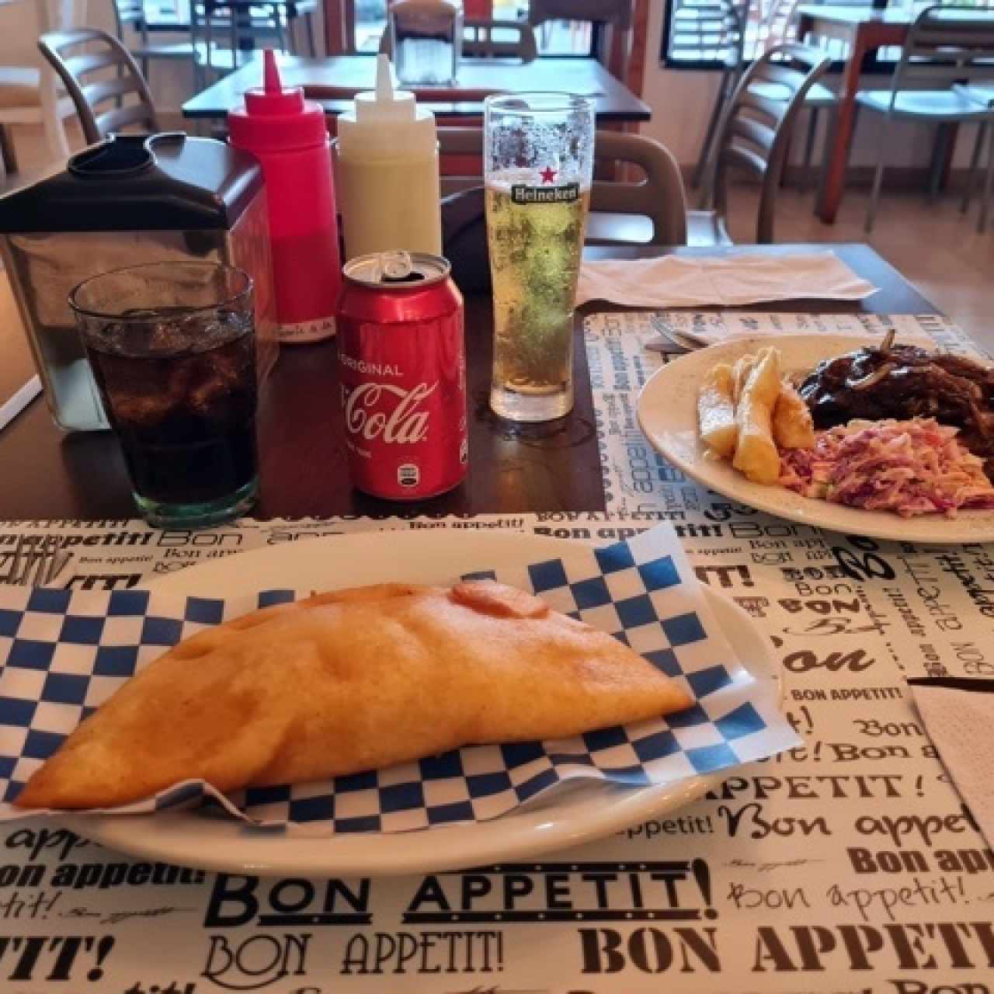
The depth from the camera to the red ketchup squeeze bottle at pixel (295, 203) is 34.1 in.
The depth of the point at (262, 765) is 21.5 in.
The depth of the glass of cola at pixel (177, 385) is 26.9 in.
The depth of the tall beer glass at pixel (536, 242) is 31.0 in.
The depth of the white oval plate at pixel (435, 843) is 20.7 in.
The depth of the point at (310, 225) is 34.5 in.
